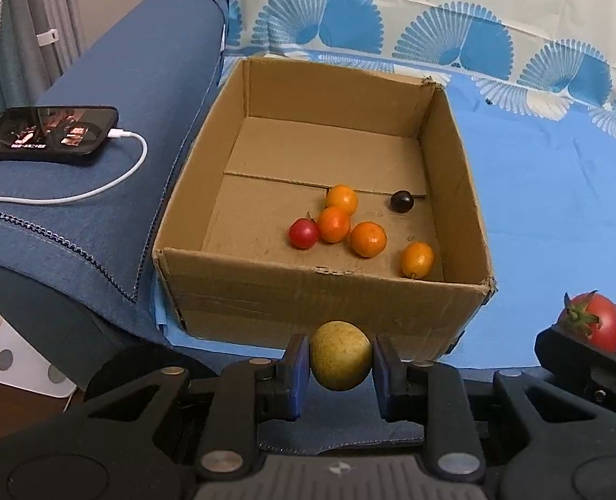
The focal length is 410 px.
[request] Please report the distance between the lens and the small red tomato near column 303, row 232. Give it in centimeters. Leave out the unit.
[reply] 42.8
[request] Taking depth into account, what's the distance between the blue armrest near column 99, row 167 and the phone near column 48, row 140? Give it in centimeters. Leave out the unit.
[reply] 6.6
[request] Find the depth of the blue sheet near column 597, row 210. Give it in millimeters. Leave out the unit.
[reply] 550
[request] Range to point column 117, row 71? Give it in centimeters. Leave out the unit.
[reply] 43.8
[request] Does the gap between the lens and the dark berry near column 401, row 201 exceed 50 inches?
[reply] no
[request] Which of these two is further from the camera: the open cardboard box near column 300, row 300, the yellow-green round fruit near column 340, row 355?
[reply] open cardboard box
